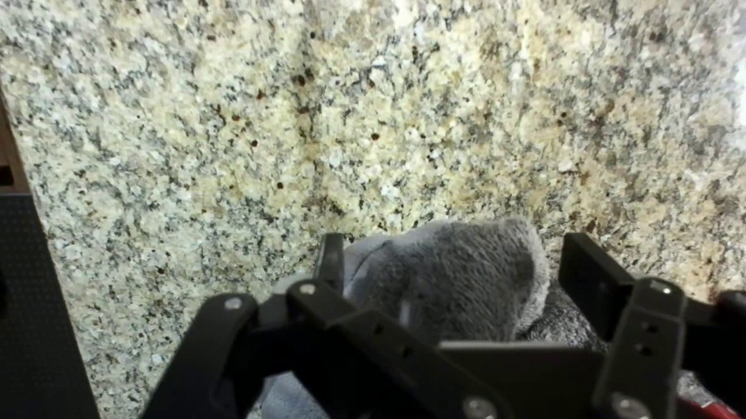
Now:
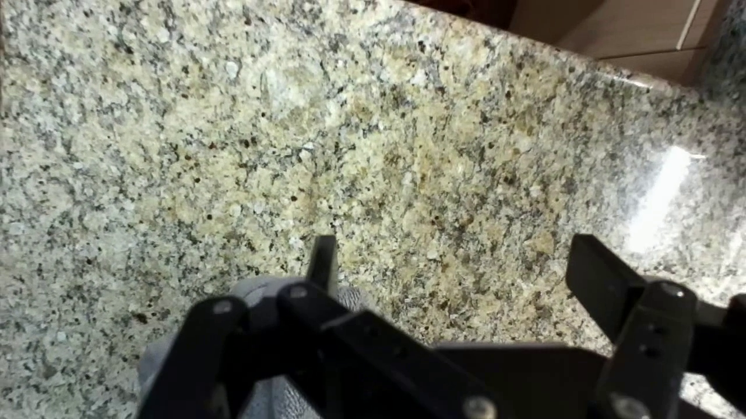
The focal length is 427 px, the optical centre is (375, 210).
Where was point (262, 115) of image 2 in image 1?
[312, 36]
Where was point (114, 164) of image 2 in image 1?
[154, 149]
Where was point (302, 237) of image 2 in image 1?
[395, 183]
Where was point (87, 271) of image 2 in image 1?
[161, 282]
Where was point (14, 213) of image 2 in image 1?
[66, 235]
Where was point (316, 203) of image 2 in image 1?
[404, 135]
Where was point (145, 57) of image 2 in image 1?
[151, 1]
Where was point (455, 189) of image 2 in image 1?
[583, 69]
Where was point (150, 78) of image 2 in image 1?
[164, 25]
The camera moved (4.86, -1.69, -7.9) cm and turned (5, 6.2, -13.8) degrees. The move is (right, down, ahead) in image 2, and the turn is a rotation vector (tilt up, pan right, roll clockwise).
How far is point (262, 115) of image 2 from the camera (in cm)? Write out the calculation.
Same point in image 1: (312, 36)
Lens distortion: small
Without the rotation = (312, 36) rotated by (-5, -6.2, 13.8) degrees = (306, 60)
Shift in y = 60 - 115 = -55 px
Pixels from centre = 60 - 210 = -150 px
Depth = (focal length × move down - pixels from centre × move ahead) / shift = (427 × (-1.69) - (-150) × (-7.9)) / (-55) = (-721.63 - 1185) / (-55) = -1906.63 / (-55) = 34.7 cm
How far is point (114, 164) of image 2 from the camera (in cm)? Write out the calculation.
Same point in image 1: (154, 149)
Lens distortion: small
Without the rotation = (154, 149) rotated by (-5, -6.2, 13.8) degrees = (114, 125)
Shift in y = 125 - 164 = -39 px
Pixels from centre = 125 - 210 = -85 px
Depth = (focal length × move down - pixels from centre × move ahead) / shift = (427 × (-1.69) - (-85) × (-7.9)) / (-39) = (-721.63 - 671.5) / (-39) = -1393.13 / (-39) = 35.7 cm
